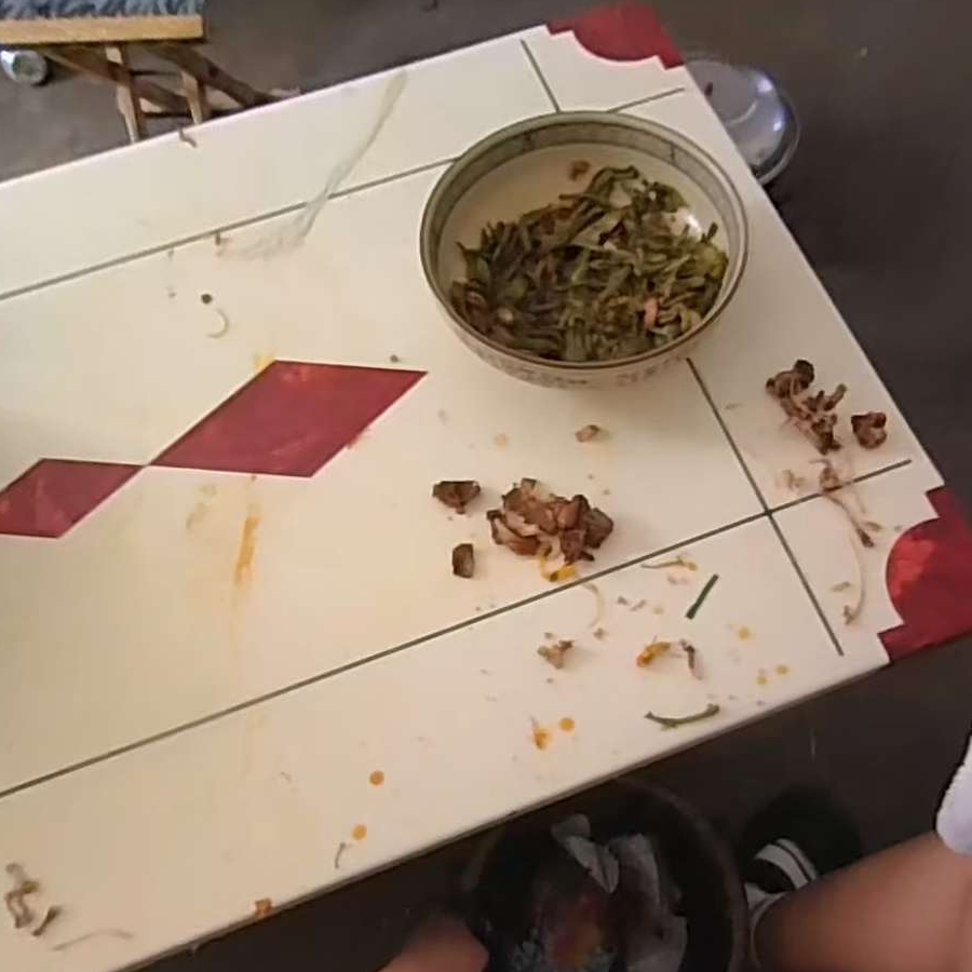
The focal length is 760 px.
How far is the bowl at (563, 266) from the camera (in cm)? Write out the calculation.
Edge pixels: (419, 250), (748, 250)
Actual span ~ 24.2 cm
Span in pixels = 748 - 419 = 329 px
Depth = focal length * actual span / span in pixels = 760 * 24.2 / 329 = 55.9 cm
